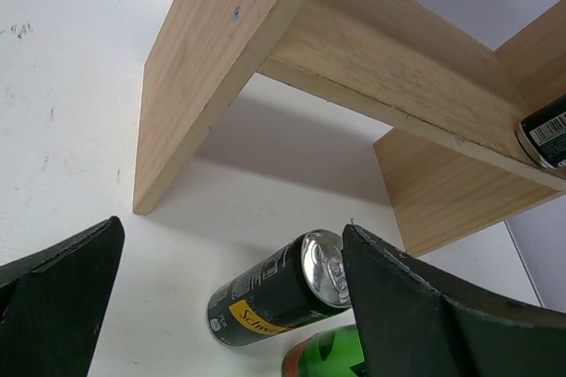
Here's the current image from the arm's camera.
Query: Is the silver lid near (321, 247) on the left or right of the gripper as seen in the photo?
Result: right
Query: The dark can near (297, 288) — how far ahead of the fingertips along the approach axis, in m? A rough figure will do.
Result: approximately 0.03 m
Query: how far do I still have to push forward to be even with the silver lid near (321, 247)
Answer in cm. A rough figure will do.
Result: approximately 5 cm
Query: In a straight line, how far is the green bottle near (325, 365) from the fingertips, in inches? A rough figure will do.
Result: approximately 9 in
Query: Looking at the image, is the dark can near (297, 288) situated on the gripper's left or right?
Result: right
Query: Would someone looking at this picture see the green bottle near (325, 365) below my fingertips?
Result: yes
